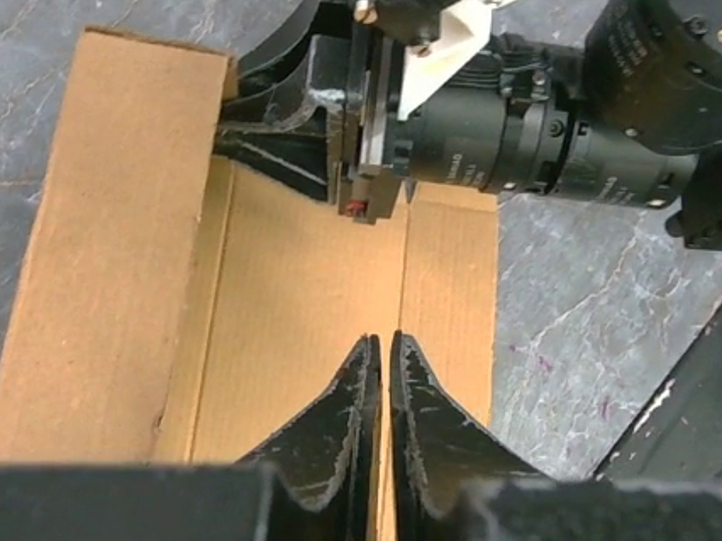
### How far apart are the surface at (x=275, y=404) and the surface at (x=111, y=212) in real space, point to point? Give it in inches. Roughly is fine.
A straight line from the surface at (x=275, y=404) to the surface at (x=111, y=212) would be 5 inches long.

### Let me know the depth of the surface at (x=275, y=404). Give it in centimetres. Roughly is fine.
The z-distance from the camera to the surface at (x=275, y=404) is 31 centimetres.

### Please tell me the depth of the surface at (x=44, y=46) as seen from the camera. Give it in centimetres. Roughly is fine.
The surface at (x=44, y=46) is at a depth of 31 centimetres.

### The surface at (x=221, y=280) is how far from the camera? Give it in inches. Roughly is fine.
Relative to the camera, the surface at (x=221, y=280) sits at a depth of 12 inches.

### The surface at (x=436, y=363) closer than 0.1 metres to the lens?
no

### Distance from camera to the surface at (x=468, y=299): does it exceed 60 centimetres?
no

